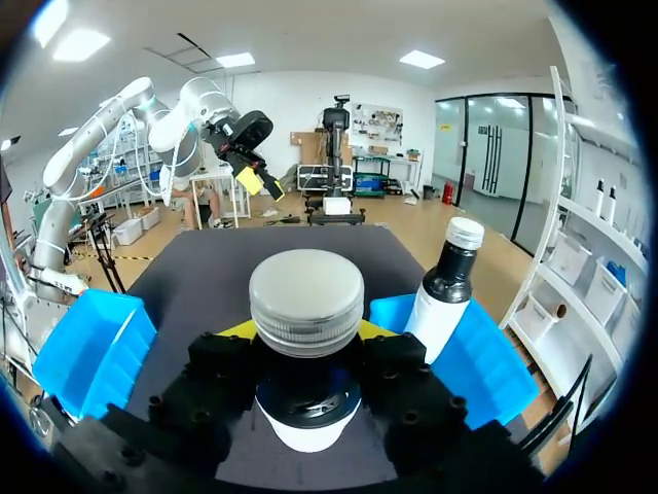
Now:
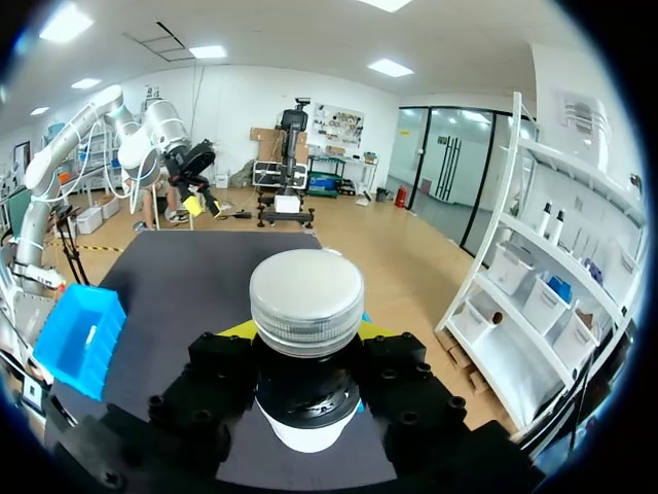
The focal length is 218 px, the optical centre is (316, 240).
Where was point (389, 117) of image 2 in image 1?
[427, 112]
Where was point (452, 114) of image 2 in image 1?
[488, 103]
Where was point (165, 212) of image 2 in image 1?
[208, 220]
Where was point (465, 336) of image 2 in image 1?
[527, 333]
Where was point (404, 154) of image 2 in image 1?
[446, 149]
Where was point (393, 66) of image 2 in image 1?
[424, 57]
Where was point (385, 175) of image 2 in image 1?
[429, 172]
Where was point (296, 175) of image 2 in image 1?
[342, 176]
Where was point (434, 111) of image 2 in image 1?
[470, 101]
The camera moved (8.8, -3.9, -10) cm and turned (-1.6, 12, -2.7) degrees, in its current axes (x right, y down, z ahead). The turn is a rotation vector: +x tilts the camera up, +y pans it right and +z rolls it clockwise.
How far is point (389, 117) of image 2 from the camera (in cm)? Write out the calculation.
In image 1: (427, 112)
Lens distortion: too large to triangulate
Estimated depth ≈ 424.2 cm
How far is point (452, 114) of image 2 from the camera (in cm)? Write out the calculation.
In image 1: (488, 103)
Lens distortion: too large to triangulate
Estimated depth ≈ 284.2 cm
